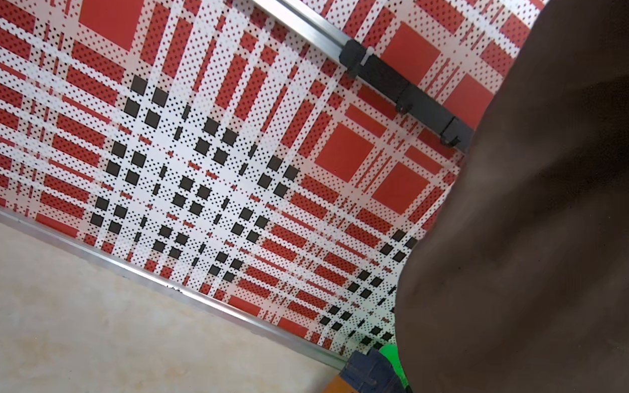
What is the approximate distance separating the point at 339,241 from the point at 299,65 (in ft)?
0.95

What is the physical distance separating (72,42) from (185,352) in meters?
0.44

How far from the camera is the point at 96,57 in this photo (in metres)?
0.46

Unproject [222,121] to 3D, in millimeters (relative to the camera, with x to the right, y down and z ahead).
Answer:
(-140, -104, 511)

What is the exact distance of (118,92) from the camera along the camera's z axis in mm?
476

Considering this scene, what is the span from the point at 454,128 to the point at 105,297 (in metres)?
0.56

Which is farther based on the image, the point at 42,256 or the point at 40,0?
the point at 42,256

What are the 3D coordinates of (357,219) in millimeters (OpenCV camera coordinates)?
(74, 41, 610)

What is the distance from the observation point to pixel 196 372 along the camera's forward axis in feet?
1.53

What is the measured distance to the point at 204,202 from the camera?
0.57 metres

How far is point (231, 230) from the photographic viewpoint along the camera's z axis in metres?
0.59

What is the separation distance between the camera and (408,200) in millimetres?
599

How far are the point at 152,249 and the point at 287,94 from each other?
35.6 centimetres

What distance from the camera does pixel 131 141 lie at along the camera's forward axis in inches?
20.01

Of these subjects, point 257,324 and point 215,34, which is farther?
point 257,324

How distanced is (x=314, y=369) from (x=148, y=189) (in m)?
0.43

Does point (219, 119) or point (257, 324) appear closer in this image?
point (219, 119)

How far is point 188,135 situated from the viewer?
1.689 feet

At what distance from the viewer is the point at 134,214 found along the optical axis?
561 millimetres

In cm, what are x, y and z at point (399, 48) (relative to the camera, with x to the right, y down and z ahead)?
(11.1, -18.4, 49.3)

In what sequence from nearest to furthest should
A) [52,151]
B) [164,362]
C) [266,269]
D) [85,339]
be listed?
[85,339], [164,362], [52,151], [266,269]

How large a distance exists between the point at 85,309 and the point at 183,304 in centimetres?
15.3

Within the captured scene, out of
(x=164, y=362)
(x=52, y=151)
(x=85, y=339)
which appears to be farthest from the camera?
(x=52, y=151)
